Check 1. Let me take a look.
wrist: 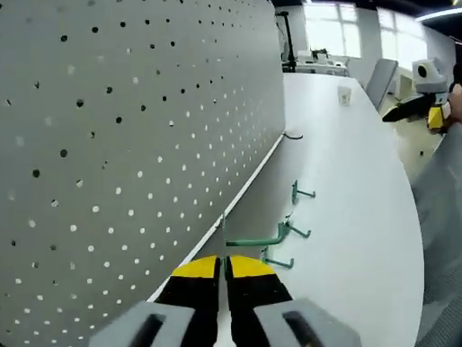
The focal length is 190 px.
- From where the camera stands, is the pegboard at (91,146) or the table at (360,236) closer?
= pegboard
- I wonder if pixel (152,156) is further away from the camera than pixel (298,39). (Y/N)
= N.
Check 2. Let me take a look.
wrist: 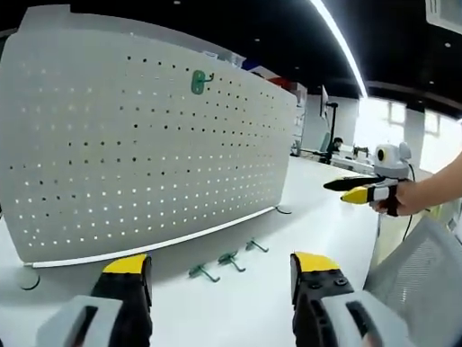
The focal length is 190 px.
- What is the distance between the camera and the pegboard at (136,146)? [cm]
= 26.2
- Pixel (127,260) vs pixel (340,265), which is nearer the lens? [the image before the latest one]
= pixel (127,260)
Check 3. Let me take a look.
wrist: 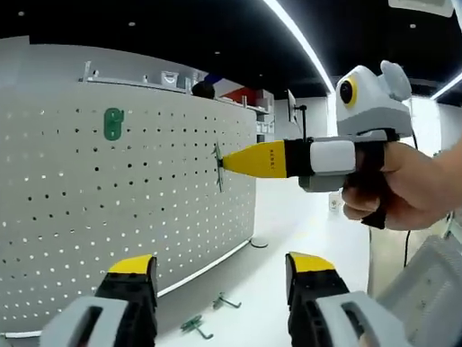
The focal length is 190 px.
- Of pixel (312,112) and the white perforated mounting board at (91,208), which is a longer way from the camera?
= pixel (312,112)
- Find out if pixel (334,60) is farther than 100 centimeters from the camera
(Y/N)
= Y.
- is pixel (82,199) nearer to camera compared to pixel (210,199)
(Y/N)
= Y.
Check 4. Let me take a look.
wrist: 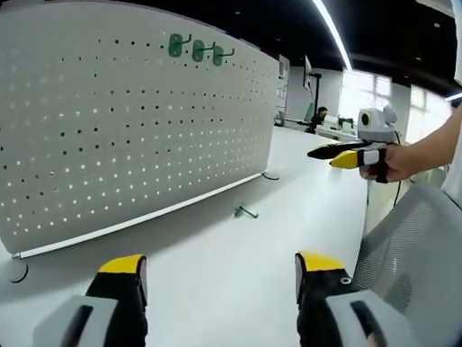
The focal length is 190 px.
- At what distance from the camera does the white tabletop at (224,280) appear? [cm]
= 23.2
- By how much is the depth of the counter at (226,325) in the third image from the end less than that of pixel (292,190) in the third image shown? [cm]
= 91.0
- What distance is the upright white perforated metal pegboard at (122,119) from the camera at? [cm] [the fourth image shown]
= 24.1
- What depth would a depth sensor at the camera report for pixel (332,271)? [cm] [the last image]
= 8.0
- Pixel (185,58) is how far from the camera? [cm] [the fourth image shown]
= 28.2
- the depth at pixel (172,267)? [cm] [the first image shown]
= 22.0
